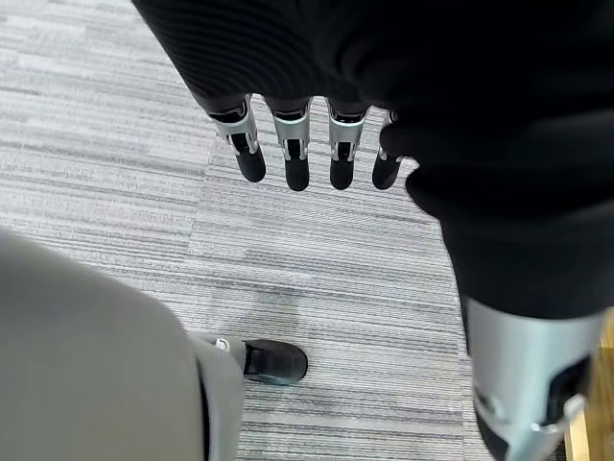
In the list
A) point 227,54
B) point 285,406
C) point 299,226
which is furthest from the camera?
point 299,226

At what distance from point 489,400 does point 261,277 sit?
19.04 inches

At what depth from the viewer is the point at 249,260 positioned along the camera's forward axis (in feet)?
1.776

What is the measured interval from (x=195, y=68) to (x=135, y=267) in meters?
0.518

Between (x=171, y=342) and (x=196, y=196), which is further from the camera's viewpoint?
(x=196, y=196)

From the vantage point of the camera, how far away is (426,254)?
1.938 feet

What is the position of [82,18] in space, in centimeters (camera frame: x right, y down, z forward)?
(-49.3, -48.8, 63.4)

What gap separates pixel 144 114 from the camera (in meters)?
0.591

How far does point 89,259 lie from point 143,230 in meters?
0.096

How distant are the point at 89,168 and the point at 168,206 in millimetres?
159

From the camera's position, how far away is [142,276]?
1.683 feet

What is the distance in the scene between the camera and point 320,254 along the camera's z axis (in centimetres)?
56.1

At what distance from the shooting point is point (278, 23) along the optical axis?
63 mm

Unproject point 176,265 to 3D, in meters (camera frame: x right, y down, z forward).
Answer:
(-0.239, 0.031, 0.524)

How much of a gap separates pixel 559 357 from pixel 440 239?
0.582 meters

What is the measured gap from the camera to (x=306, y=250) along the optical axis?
1.835 feet

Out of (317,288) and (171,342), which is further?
(317,288)

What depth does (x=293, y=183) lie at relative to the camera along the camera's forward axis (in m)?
0.201

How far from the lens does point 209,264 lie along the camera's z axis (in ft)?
1.744

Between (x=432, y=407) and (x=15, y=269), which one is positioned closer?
(x=15, y=269)

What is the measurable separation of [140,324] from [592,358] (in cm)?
16.6

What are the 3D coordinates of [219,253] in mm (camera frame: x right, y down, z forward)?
(-169, 9, 539)

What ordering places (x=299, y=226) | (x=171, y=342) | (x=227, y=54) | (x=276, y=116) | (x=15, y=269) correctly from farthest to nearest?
1. (x=299, y=226)
2. (x=171, y=342)
3. (x=276, y=116)
4. (x=15, y=269)
5. (x=227, y=54)
